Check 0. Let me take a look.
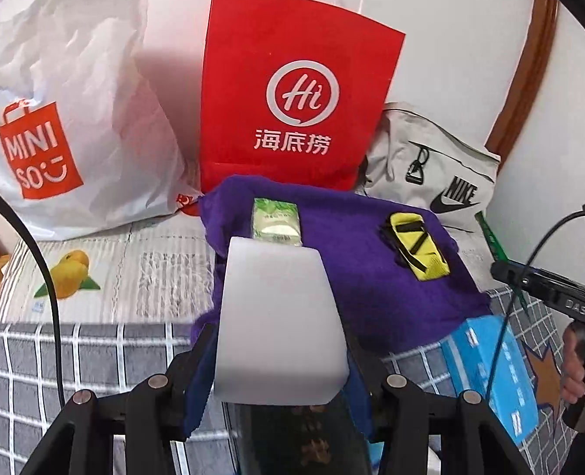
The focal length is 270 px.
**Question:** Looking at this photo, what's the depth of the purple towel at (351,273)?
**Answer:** 302 mm

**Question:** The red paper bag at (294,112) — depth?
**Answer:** 292 mm

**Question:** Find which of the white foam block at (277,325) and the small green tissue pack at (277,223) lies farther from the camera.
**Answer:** the small green tissue pack

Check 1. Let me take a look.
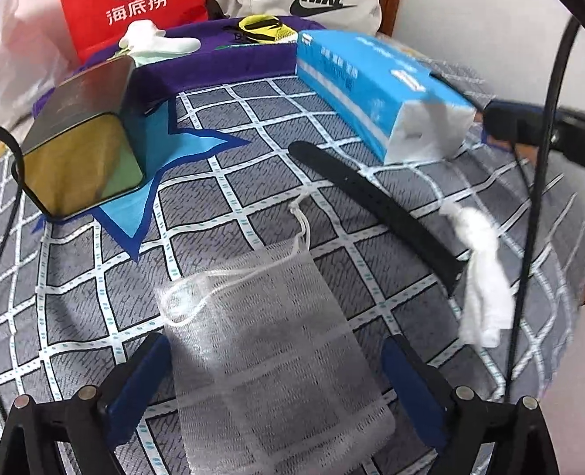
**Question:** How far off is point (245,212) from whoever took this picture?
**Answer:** 142 mm

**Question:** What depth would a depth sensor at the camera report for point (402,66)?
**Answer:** 160 mm

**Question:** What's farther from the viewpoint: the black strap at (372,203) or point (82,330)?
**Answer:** the black strap at (372,203)

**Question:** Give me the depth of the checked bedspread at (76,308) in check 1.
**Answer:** 101 mm

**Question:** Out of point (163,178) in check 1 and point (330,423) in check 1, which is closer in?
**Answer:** point (330,423) in check 1

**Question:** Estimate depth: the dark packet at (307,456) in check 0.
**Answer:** 114 mm

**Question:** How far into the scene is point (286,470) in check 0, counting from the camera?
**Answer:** 106 mm

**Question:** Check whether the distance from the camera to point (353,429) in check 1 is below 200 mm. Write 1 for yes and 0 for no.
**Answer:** 1

